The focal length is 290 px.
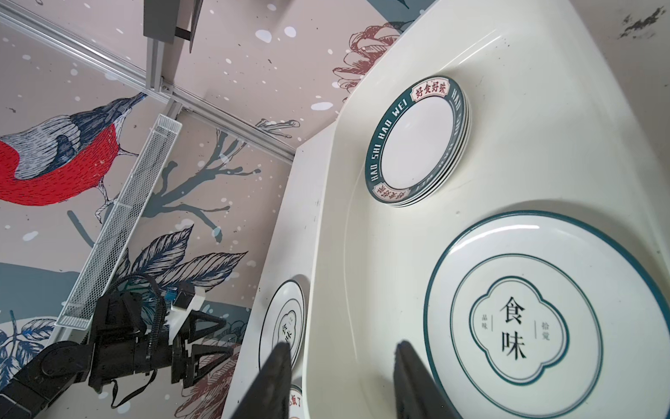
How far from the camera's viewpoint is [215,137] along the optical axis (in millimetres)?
849

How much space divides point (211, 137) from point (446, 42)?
27.27 inches

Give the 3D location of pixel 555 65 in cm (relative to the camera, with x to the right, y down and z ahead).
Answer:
(23.3, -14.3, 29.0)

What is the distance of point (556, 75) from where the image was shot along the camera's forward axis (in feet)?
0.93

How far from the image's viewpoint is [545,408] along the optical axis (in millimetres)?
211

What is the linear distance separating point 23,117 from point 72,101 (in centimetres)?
9.1

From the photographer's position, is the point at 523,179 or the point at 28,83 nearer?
the point at 523,179

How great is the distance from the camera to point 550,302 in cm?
22.9

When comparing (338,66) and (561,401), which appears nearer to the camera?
(561,401)

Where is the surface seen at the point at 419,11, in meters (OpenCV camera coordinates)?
(0.134, -0.295, 0.437)

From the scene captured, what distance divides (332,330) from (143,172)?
0.61 meters

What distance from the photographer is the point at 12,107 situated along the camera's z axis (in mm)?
630

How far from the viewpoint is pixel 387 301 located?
383 millimetres

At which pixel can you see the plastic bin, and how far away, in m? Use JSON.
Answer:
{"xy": [532, 49], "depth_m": 0.317}

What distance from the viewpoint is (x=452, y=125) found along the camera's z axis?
34.1cm

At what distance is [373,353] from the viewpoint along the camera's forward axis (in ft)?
1.22

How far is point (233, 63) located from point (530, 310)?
696mm

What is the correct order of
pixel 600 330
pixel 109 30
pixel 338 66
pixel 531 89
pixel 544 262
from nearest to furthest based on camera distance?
pixel 600 330 < pixel 544 262 < pixel 531 89 < pixel 338 66 < pixel 109 30
